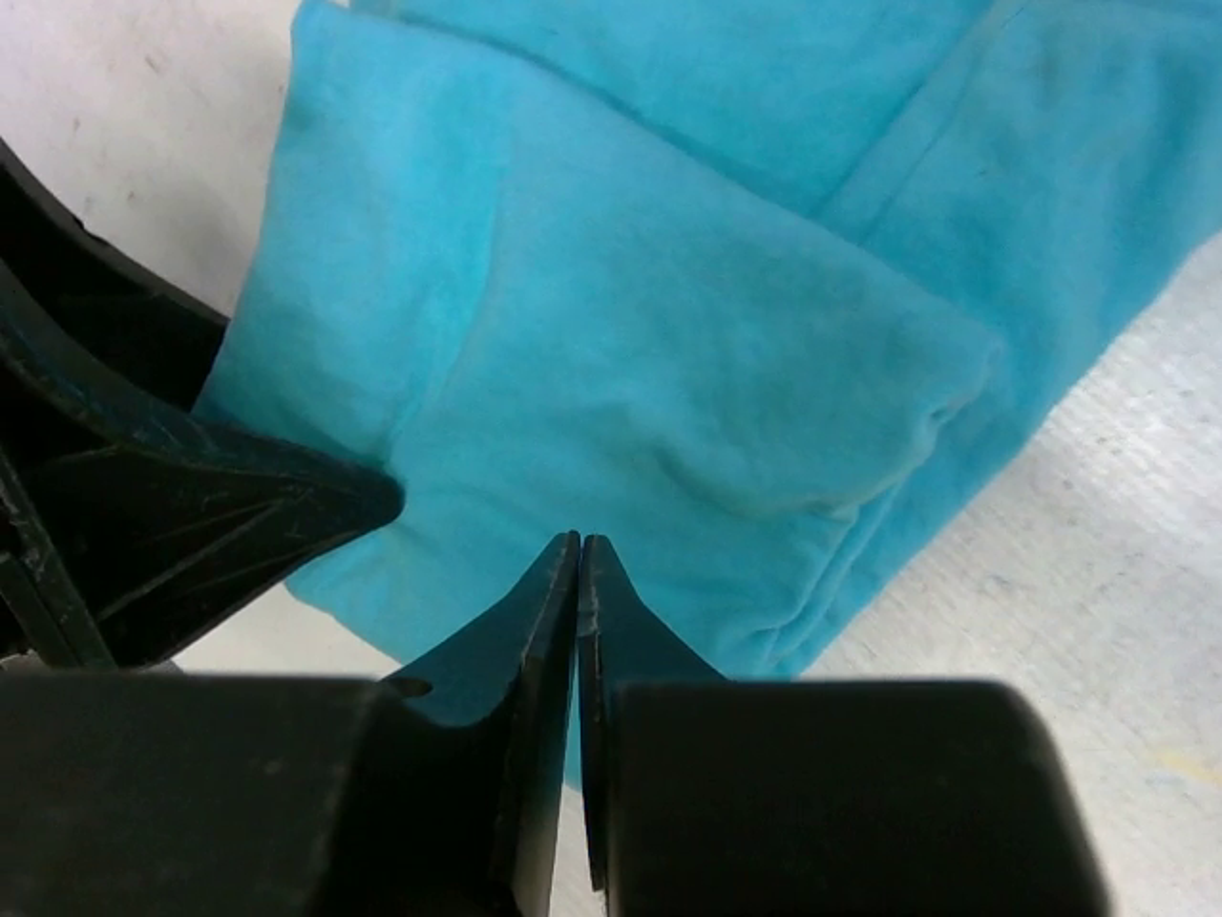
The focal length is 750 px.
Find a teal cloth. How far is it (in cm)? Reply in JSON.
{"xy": [669, 362], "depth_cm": 18.0}
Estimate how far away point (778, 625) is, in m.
0.188
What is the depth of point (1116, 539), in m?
0.175
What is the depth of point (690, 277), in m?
0.175
